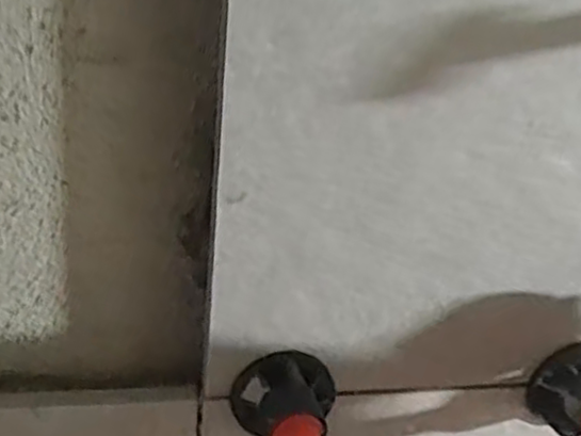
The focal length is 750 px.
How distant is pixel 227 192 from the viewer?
20.4 centimetres

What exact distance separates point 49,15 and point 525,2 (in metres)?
0.120

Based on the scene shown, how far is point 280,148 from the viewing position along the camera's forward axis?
0.204 metres

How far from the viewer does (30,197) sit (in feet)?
0.699

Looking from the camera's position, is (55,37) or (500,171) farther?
(500,171)

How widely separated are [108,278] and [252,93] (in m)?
0.077

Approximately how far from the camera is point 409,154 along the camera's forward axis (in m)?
0.214

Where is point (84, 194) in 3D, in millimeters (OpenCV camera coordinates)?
(-61, -7, 218)

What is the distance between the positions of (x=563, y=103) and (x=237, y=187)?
0.089 meters

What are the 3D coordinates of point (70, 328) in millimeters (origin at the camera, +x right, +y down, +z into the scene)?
(-71, 35, 232)

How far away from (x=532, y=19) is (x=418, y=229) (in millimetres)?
60

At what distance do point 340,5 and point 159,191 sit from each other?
0.239ft

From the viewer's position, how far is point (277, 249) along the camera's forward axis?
216 mm

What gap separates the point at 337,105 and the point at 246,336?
0.234ft

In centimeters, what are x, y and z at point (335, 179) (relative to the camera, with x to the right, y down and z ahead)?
(1.1, -1.0, 21.3)

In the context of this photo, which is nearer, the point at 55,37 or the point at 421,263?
the point at 55,37

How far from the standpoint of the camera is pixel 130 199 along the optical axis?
0.222 meters

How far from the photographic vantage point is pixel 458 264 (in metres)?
0.232

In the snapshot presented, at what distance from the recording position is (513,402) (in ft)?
0.850

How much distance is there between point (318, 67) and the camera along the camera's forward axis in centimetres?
19.8
